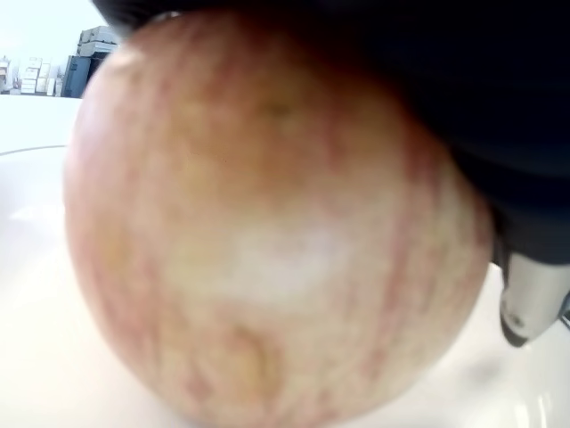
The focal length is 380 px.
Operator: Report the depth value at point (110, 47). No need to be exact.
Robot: About 3.8 meters
